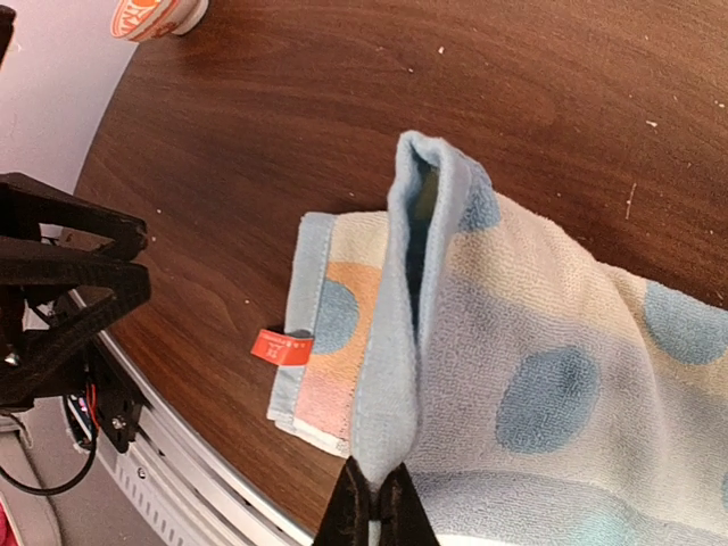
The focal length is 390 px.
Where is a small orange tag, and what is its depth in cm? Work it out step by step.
Position in the image: (281, 349)
Edges: (278, 365), (284, 335)
Size in pixels = sqrt((284 - 278)^2 + (365 - 335)^2) = 31 px
True size: about 1.6 cm
Distance = focal length * true size / size in pixels = 390 * 1.6 / 31 = 20.1 cm
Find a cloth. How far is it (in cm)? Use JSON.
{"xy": [544, 386], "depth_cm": 11.8}
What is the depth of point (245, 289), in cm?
22.9
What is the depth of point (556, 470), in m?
0.120
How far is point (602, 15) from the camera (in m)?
0.157
